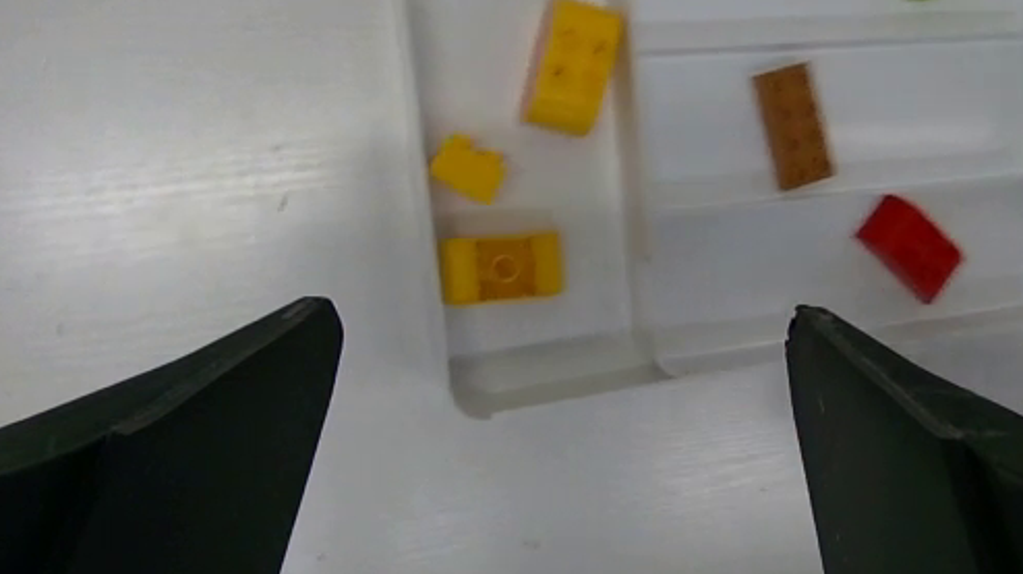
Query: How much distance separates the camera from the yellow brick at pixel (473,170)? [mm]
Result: Depth: 370 mm.
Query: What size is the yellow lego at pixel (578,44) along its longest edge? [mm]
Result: I'd say 60 mm.
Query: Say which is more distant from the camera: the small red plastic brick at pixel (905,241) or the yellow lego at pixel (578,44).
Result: The small red plastic brick is the more distant one.
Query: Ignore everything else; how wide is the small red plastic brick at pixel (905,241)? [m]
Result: Best guess: 0.035 m.
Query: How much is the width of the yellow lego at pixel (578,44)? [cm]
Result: 3.3 cm or so.
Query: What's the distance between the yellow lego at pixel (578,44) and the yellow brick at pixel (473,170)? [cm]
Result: Somewhere around 7.5 cm.
